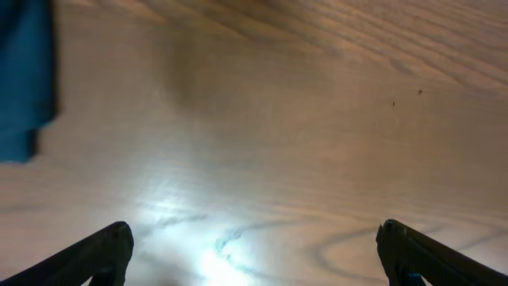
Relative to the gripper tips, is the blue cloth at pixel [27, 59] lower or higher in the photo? higher
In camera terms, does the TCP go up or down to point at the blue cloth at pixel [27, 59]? up
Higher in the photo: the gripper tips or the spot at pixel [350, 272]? the gripper tips
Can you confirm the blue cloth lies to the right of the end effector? nope
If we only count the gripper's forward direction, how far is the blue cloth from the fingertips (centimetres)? 14.4
